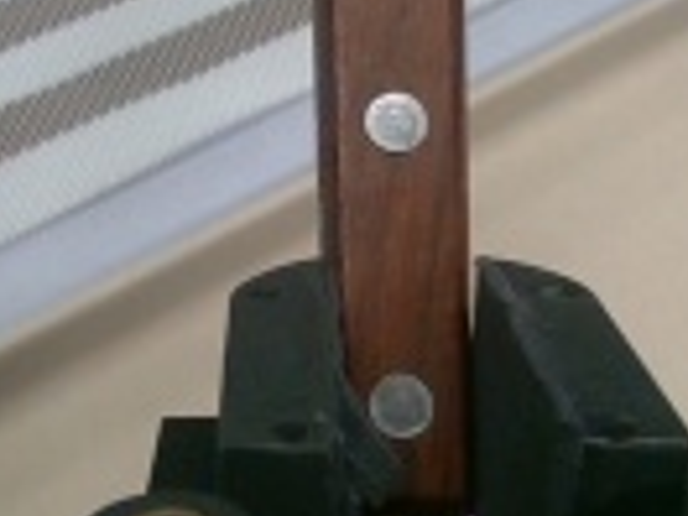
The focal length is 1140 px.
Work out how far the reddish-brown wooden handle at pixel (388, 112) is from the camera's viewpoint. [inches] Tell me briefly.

The reddish-brown wooden handle at pixel (388, 112) sits 3.9 in from the camera.

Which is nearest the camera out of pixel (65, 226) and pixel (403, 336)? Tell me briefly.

Between pixel (403, 336) and pixel (65, 226), the nearer to the camera turns out to be pixel (403, 336).

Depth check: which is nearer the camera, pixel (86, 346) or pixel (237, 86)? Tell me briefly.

Of the two, pixel (86, 346) and pixel (237, 86), the one nearest the camera is pixel (86, 346).

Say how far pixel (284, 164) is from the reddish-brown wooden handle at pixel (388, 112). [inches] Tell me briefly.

The 3D distance between pixel (284, 164) and the reddish-brown wooden handle at pixel (388, 112) comes to 4.6 in.

